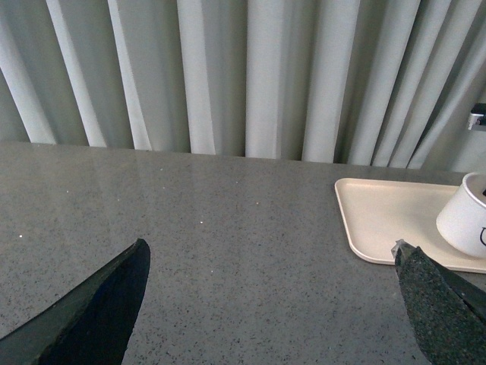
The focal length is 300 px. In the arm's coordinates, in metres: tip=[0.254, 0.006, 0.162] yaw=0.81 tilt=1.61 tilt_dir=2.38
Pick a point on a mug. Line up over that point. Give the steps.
Mug: at (465, 217)
Where the gripper would land: below the image
Error right in the image ≈ 0.282 m
Error up in the image ≈ 0.241 m
Image right, in the arm's axes = (cos(yaw), sin(yaw)) = (cos(0.81), sin(0.81)) = (0.689, 0.724)
Image up, in the arm's axes = (-sin(yaw), cos(yaw)) = (-0.724, 0.689)
Move = error right × image right + error up × image up = 0.282 × (0.689, 0.724) + 0.241 × (-0.724, 0.689) = (0.020, 0.370) m
Target = tip + move = (0.254, 0.006) + (0.020, 0.370) = (0.274, 0.376) m
Distance to move = √(0.020² + 0.370²) = 0.371 m
Lined up before the move (within 0.02 m)? 0.371 ≥ 0.02, so no
